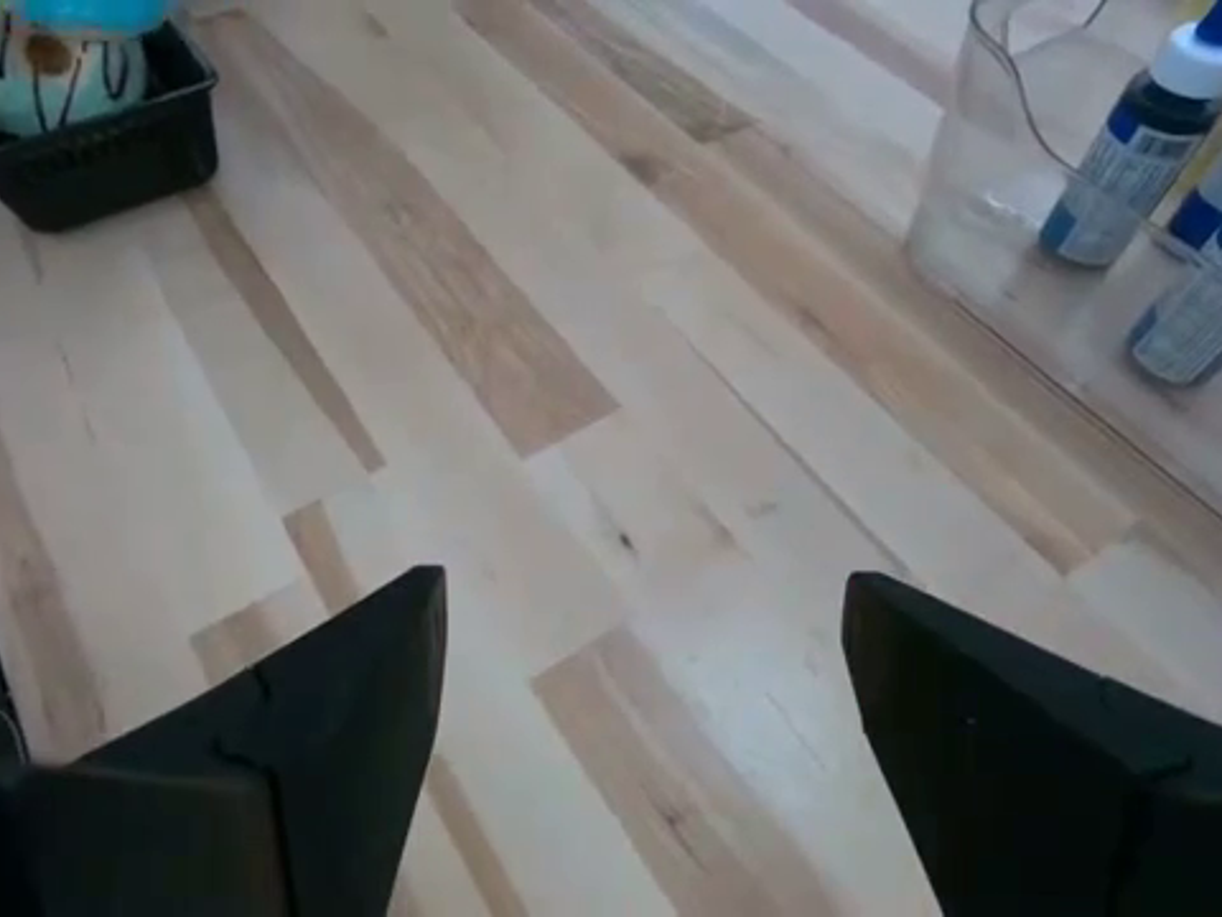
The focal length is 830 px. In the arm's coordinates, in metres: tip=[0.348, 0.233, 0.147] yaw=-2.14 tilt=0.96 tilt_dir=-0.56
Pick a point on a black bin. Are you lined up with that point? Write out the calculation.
Black bin: pixel (75, 174)
Spot straight below the gripper: (621, 835)
Offset right in the picture: about -0.231 m
Offset up in the picture: about 0.262 m
Picture right, in the arm's axes = (cos(yaw), sin(yaw)) = (cos(-2.14), sin(-2.14)) = (-0.539, -0.842)
Picture up, in the arm's axes = (-sin(yaw), cos(yaw)) = (0.842, -0.539)
Move = offset right * picture right + offset up * picture up = -0.231 * (-0.539, -0.842) + 0.262 * (0.842, -0.539) = (0.345, 0.053) m
Goal = tip + move = (0.348, 0.233) + (0.345, 0.053) = (0.693, 0.286) m
Distance to move = sqrt(0.345^2 + 0.053^2) = 0.349 m
Lined up (within 0.02 m)? 0.349 >= 0.02, so no
